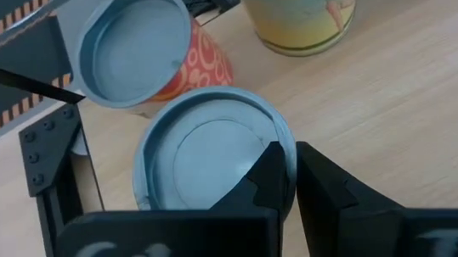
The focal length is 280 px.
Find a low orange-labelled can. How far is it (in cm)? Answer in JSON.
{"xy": [150, 57], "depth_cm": 13.8}
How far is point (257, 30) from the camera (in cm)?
17.2
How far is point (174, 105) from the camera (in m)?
0.11
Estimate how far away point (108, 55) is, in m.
0.14
